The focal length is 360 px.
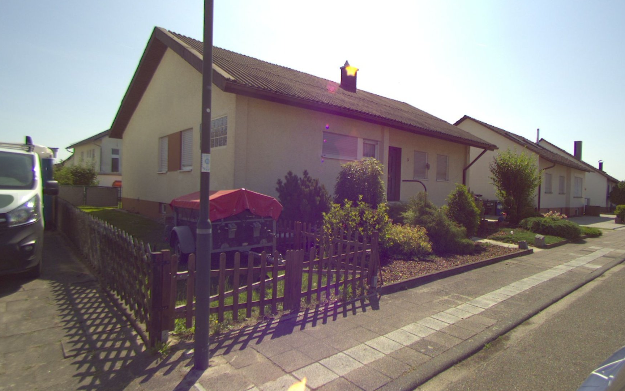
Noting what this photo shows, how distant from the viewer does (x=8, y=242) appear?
4.62 m

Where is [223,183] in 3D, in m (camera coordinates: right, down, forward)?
(-2.34, -0.30, 9.44)

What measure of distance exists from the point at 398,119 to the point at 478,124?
58.4 feet

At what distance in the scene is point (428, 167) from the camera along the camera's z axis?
15.8 metres

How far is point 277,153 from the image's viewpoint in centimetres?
991

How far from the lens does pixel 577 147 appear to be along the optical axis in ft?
142

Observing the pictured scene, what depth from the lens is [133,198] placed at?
53.1 feet

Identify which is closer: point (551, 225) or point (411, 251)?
point (411, 251)

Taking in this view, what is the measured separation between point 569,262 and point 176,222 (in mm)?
8316

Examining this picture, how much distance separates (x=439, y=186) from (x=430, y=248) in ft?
31.7

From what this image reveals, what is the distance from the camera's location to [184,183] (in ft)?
37.8

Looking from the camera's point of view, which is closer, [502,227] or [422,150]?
[502,227]

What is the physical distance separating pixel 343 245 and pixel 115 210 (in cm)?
1429

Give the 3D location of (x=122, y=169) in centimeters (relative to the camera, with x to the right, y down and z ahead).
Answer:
(-931, -121, 1769)

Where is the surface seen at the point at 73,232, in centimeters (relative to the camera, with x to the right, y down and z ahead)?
(-611, 92, 925)

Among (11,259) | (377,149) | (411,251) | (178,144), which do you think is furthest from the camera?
(377,149)

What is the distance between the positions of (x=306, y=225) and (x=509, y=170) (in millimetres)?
12265

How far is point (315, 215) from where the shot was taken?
810 centimetres

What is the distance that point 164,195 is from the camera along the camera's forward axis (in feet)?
42.5

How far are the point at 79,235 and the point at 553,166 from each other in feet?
94.9

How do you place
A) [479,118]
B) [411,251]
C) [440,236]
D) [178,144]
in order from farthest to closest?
[479,118], [178,144], [440,236], [411,251]

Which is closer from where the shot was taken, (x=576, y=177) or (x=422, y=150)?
(x=422, y=150)

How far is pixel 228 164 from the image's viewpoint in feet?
30.1
